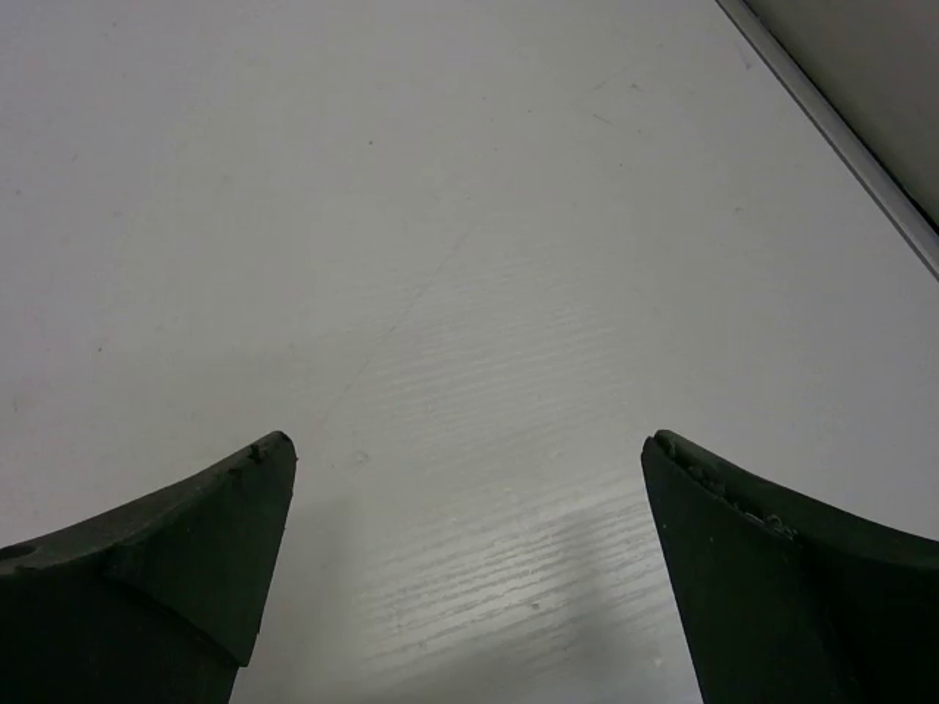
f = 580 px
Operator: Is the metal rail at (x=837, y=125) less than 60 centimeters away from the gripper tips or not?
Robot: Yes.
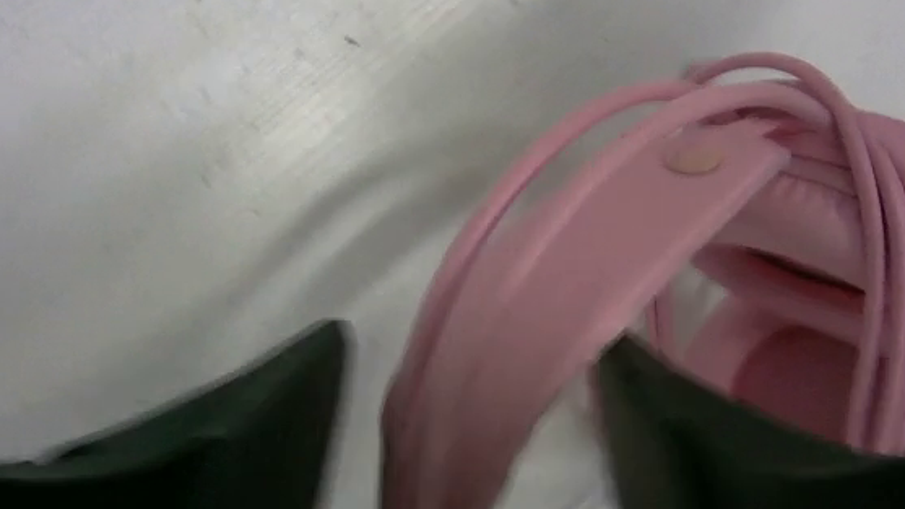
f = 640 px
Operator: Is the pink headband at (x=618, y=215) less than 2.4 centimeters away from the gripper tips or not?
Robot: No.
